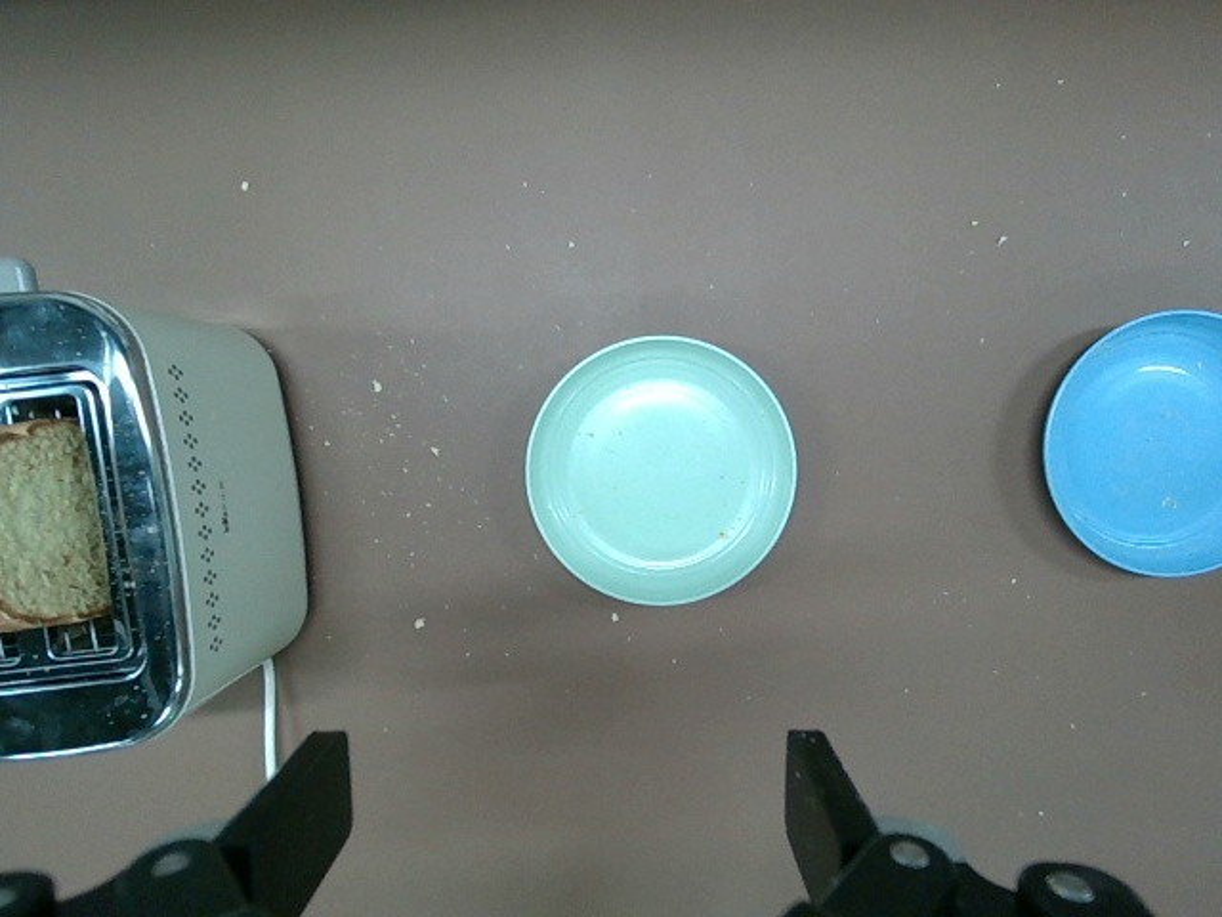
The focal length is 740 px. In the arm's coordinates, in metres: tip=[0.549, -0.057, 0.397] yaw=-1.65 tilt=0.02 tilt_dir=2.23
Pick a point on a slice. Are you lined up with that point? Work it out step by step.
Slice: pixel (52, 553)
Going straight down, the gripper lands at: (610, 496)
Error right in the image ≈ -0.283 m
Error up in the image ≈ 0.004 m
Image right, in the arm's axes = (cos(yaw), sin(yaw)) = (cos(-1.65), sin(-1.65)) = (-0.079, -0.997)
Image up, in the arm's axes = (-sin(yaw), cos(yaw)) = (0.997, -0.079)
Move = error right * image right + error up * image up = -0.283 * (-0.079, -0.997) + 0.004 * (0.997, -0.079) = (0.026, 0.282) m
Target = tip + move = (0.549, -0.057) + (0.026, 0.282) = (0.575, 0.225) m
Distance to move = sqrt(0.026^2 + 0.282^2) = 0.283 m
Lined up (within 0.02 m)? 0.283 >= 0.02, so no
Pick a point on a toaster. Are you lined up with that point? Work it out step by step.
Toaster: pixel (176, 402)
Going straight down, the gripper lands at: (610, 496)
Error right in the image ≈ -0.237 m
Error up in the image ≈ 0.079 m
Image right, in the arm's axes = (cos(yaw), sin(yaw)) = (cos(-1.65), sin(-1.65)) = (-0.079, -0.997)
Image up, in the arm's axes = (-sin(yaw), cos(yaw)) = (0.997, -0.079)
Move = error right * image right + error up * image up = -0.237 * (-0.079, -0.997) + 0.079 * (0.997, -0.079) = (0.097, 0.230) m
Target = tip + move = (0.549, -0.057) + (0.097, 0.230) = (0.646, 0.173) m
Distance to move = sqrt(0.097^2 + 0.230^2) = 0.250 m
Lined up (within 0.02 m)? 0.250 >= 0.02, so no
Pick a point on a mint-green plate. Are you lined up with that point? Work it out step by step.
Mint-green plate: pixel (659, 453)
Going straight down, the gripper lands at: (610, 496)
Error right in the image ≈ 0.038 m
Error up in the image ≈ 0.032 m
Image right, in the arm's axes = (cos(yaw), sin(yaw)) = (cos(-1.65), sin(-1.65)) = (-0.079, -0.997)
Image up, in the arm's axes = (-sin(yaw), cos(yaw)) = (0.997, -0.079)
Move = error right * image right + error up * image up = 0.038 * (-0.079, -0.997) + 0.032 * (0.997, -0.079) = (0.029, -0.040) m
Target = tip + move = (0.549, -0.057) + (0.029, -0.040) = (0.578, -0.097) m
Distance to move = sqrt(0.029^2 + (-0.040)^2) = 0.049 m
Lined up (within 0.02 m)? 0.049 >= 0.02, so no
